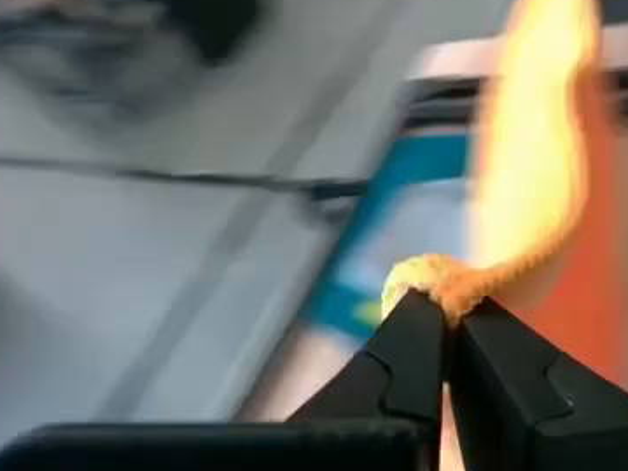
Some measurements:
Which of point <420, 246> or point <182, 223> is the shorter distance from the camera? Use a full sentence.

Depth-wise, of point <420, 246> and point <182, 223>, the nearer is point <420, 246>.

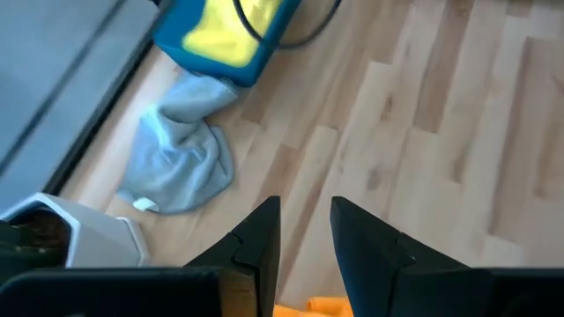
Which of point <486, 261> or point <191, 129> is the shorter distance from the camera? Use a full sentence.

Depth-wise, of point <486, 261> and point <191, 129>, the nearer is point <486, 261>.

